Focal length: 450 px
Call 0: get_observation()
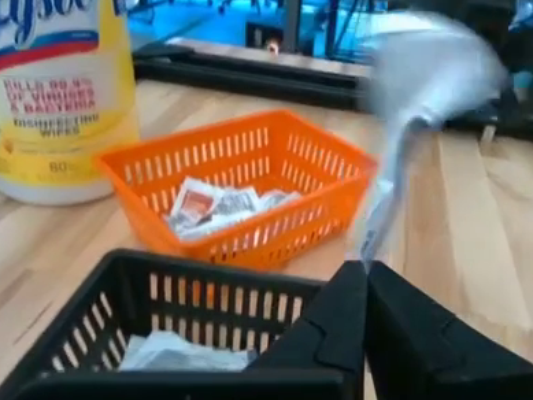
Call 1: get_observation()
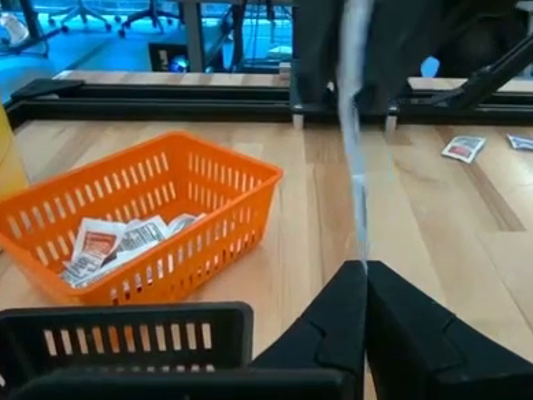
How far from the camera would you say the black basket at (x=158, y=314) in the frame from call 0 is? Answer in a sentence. Looking through the camera, the black basket at (x=158, y=314) in the frame from call 0 is about 22.7 centimeters away.
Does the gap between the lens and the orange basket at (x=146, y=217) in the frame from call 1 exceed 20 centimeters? Yes
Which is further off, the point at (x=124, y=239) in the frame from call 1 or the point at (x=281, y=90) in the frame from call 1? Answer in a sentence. Given the point at (x=124, y=239) in the frame from call 1 and the point at (x=281, y=90) in the frame from call 1, the farther one from the lens is the point at (x=281, y=90) in the frame from call 1.
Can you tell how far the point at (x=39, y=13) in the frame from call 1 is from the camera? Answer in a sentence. Looking through the camera, the point at (x=39, y=13) in the frame from call 1 is about 416.6 centimeters away.
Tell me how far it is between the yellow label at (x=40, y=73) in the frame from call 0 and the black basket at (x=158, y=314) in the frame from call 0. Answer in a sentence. The Euclidean distance from the yellow label at (x=40, y=73) in the frame from call 0 to the black basket at (x=158, y=314) in the frame from call 0 measures 16.9 centimeters.
